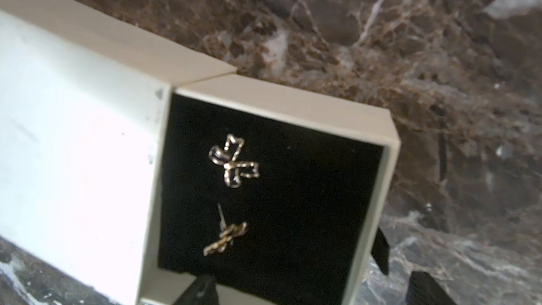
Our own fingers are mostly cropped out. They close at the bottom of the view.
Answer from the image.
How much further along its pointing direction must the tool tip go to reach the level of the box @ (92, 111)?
12 mm
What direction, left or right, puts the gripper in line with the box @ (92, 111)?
left
